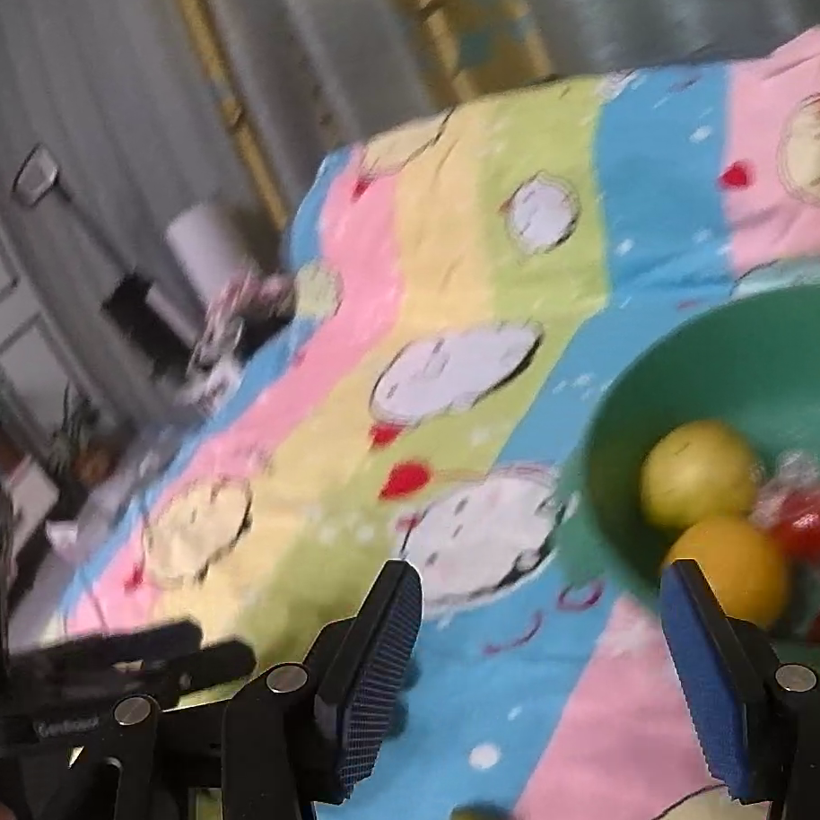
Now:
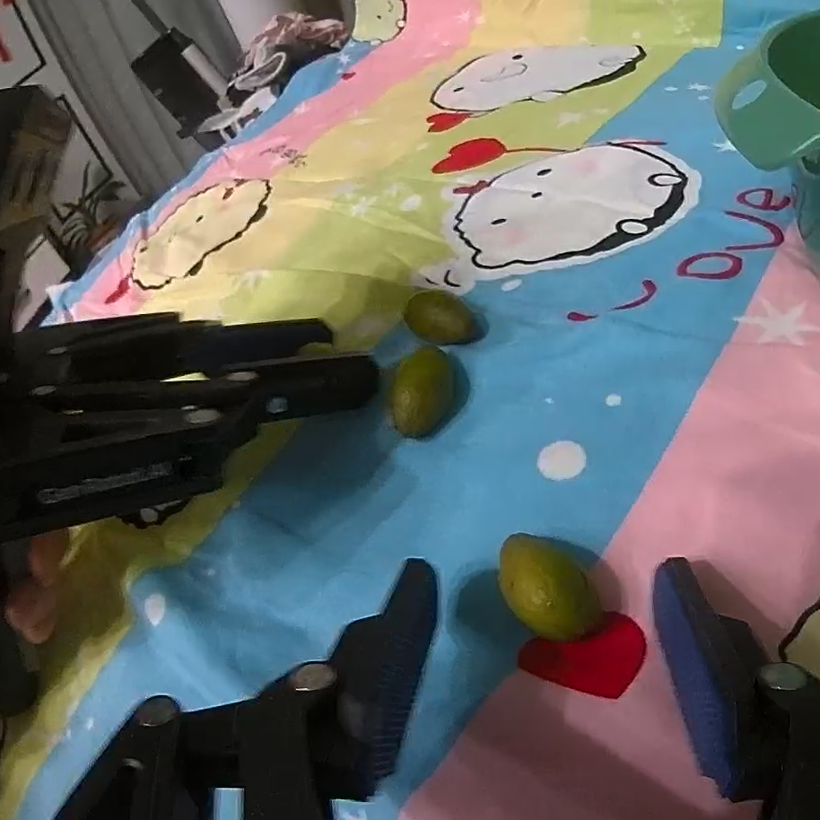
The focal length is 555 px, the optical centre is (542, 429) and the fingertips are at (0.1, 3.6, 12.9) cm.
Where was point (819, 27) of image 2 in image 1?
[651, 357]
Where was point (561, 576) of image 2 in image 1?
out of view
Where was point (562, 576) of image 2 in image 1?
out of view
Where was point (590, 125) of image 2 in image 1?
[496, 444]
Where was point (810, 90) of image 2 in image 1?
[642, 430]
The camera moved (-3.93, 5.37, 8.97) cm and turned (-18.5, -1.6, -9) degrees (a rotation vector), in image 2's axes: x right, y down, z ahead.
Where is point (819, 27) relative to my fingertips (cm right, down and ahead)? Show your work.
Same point in image 1: (651, 357)
Lens distortion: too large to triangulate
Estimated depth ≈ 15.3 cm
Right of the camera ≈ 10.8 cm
Down from the camera ≈ -15.6 cm
Offset = (right, down, depth) - fingertips = (10.8, -15.6, 15.3) - (0.1, 3.6, 12.9) = (10.7, -19.2, 2.4) cm
Between the fingers? no
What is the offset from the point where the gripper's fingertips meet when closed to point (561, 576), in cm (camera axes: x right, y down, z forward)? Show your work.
Same point in image 1: out of view, so can't triangulate
Estimated depth ≈ 11.7 cm
Right of the camera = (x - centre x) · depth / focal length = (561 - 542) · 11.7 / 555 = 0.4 cm
Down from the camera = (y - centre y) · depth / focal length = (576 - 429) · 11.7 / 555 = 3.1 cm
Offset = (right, down, depth) - fingertips = (0.4, 3.1, 11.7) - (0.1, 3.6, 12.9) = (0.3, -0.5, -1.2) cm
Between the fingers? yes
